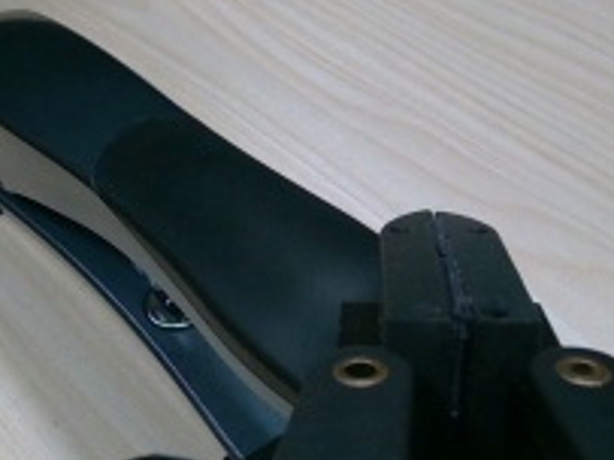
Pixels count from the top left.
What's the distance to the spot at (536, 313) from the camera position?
About 8.0cm.
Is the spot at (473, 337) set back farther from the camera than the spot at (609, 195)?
Nope.
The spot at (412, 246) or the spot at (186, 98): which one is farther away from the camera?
The spot at (186, 98).
